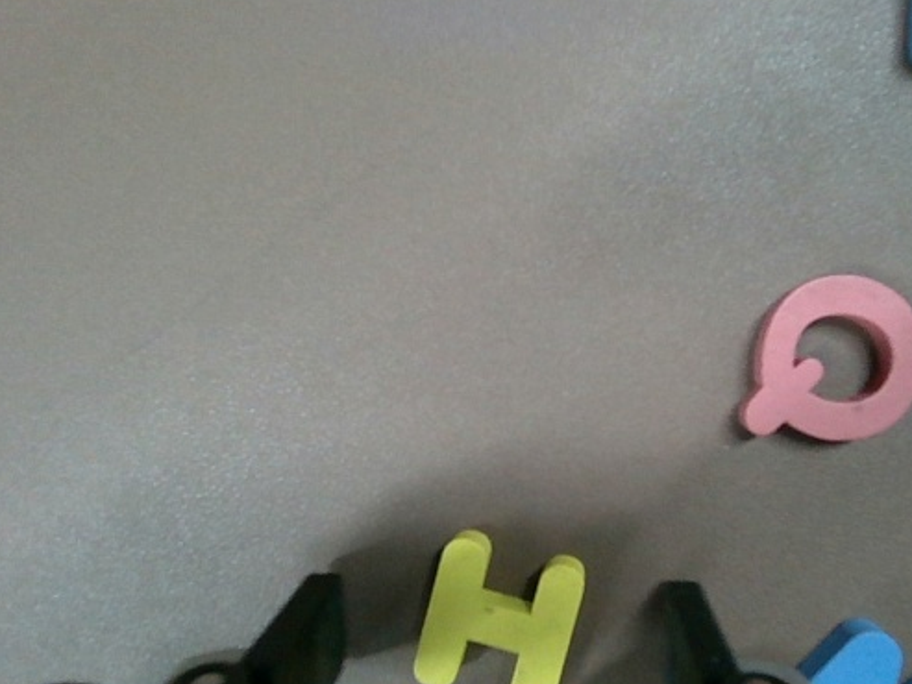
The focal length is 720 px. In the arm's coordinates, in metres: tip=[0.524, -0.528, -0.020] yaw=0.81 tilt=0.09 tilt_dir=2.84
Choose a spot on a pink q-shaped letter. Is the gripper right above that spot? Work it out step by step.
Pink q-shaped letter: at (781, 400)
Going straight down, the gripper lands at: (500, 628)
Gap right in the picture ≈ 0.059 m
Gap up in the picture ≈ 0.053 m
Picture right, in the arm's axes = (cos(yaw), sin(yaw)) = (cos(0.81), sin(0.81)) = (0.689, 0.724)
Picture up, in the arm's axes = (-sin(yaw), cos(yaw)) = (-0.724, 0.689)
Move = gap right × picture right + gap up × picture up = 0.059 × (0.689, 0.724) + 0.053 × (-0.724, 0.689) = (0.002, 0.079) m
Goal = tip + move = (0.524, -0.528) + (0.002, 0.079) = (0.526, -0.449) m
Length of the move = √(0.002² + 0.079²) = 0.079 m
Lined up (within 0.02 m)? 0.079 ≥ 0.02, so no
